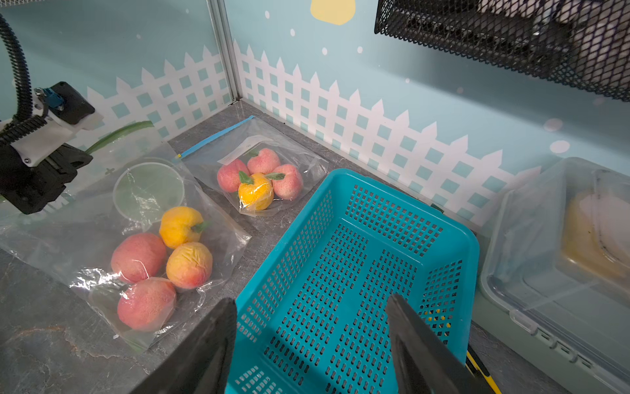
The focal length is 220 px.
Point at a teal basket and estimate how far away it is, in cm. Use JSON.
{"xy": [340, 259], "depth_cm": 43.1}
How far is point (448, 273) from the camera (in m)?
0.361
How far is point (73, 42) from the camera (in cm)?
44.1
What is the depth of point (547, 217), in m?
0.294
